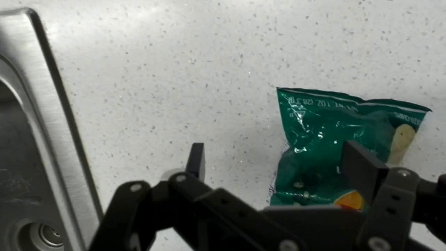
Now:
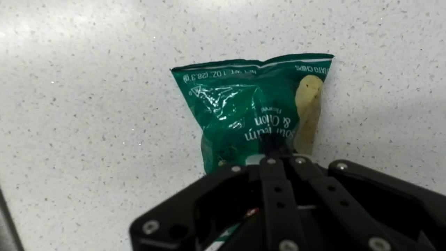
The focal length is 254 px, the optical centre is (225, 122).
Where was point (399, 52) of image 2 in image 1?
out of view
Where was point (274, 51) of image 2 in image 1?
[365, 87]
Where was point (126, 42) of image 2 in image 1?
[223, 77]
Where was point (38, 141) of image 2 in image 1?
[136, 163]
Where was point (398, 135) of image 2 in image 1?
out of view
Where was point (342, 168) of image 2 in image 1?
on the gripper
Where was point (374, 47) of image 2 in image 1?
out of view
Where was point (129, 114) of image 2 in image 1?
[220, 142]
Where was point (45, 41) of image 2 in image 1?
[150, 75]
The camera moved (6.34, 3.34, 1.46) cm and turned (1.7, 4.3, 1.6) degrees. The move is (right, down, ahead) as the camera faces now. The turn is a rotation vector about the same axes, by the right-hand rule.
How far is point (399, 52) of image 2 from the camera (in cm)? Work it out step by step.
Same point in image 1: out of view, so can't triangulate
Depth by eye ≈ 22.1 cm
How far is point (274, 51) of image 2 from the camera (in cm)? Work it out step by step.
Same point in image 1: (365, 87)
Lens distortion: small
Without the rotation = (365, 87) rotated by (-1.7, -4.3, -1.6) degrees = (340, 92)
Parallax in x = 340 - 274 = 66 px
Pixels from centre = 340 - 225 = 115 px
Depth = (focal length * move right - pixels from centre * move ahead) / parallax = (254 * 6.34 - 115 * 1.46) / 66 = (1610.36 - 167.9) / 66 = 1442.46 / 66 = 21.9 cm
